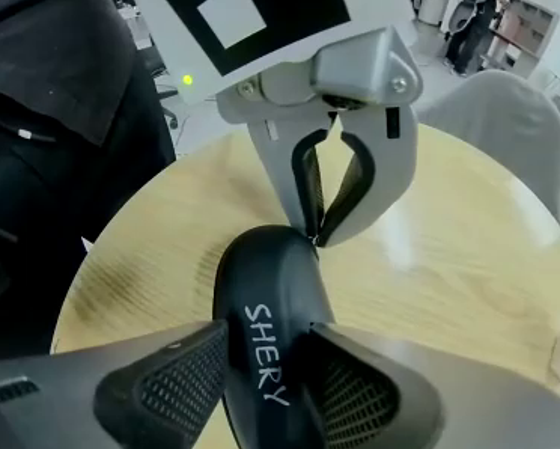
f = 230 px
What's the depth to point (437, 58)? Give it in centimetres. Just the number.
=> 235.7
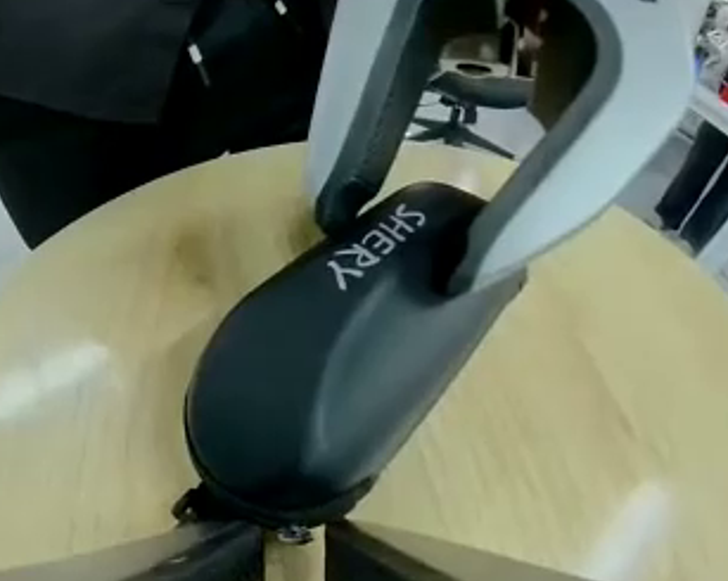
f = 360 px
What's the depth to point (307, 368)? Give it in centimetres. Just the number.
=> 7.8
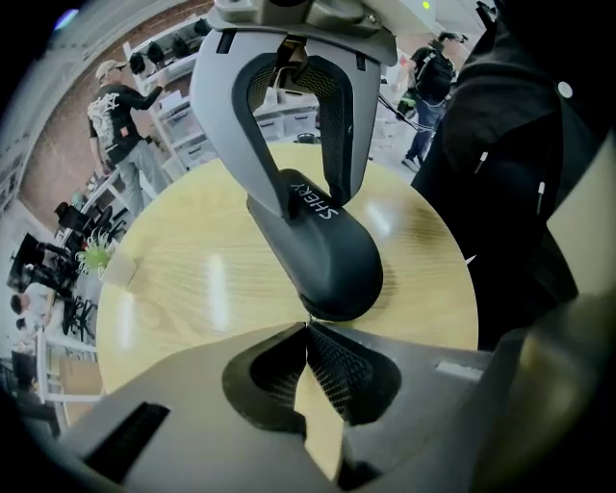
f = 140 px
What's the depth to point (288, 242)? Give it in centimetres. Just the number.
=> 10.3
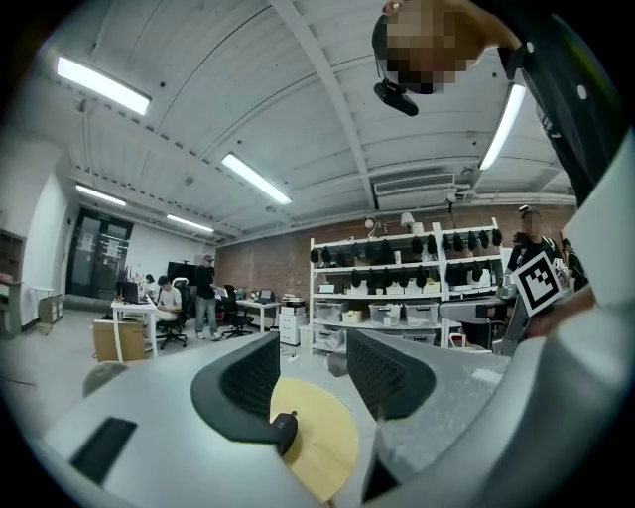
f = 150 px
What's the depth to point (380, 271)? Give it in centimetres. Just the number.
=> 214.7
